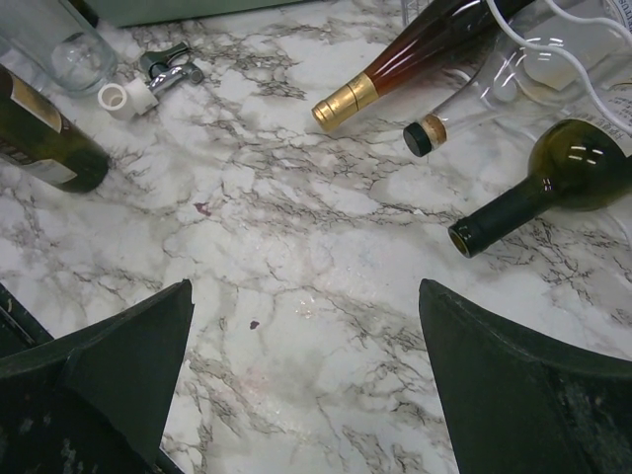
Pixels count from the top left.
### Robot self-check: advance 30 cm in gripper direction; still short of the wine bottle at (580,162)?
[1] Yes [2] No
[2] No

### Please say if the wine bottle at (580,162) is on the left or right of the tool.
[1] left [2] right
[2] right

